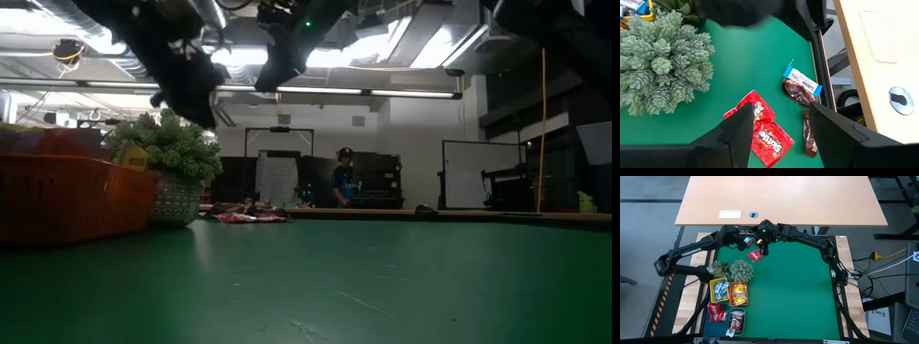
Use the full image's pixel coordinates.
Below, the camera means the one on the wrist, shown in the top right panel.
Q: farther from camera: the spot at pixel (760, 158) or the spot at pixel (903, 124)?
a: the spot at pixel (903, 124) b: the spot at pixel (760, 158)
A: a
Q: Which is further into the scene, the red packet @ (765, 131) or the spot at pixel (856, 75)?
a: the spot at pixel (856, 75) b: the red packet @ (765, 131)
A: a
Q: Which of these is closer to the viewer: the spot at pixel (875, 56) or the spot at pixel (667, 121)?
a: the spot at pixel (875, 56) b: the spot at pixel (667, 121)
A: b
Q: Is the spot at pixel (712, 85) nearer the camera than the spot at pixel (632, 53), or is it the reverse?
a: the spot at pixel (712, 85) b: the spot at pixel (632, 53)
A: b
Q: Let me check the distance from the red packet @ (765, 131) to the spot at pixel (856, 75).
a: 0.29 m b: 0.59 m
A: a
